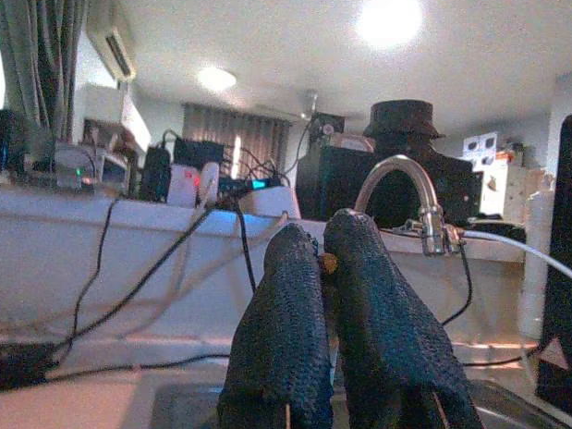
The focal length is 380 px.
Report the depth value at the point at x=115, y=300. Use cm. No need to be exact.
51
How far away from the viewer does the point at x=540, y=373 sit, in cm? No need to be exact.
56
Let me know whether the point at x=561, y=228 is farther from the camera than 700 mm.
no
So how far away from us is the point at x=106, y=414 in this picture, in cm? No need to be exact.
42
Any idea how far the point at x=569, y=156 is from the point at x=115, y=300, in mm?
677
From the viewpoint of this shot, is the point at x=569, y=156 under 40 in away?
yes
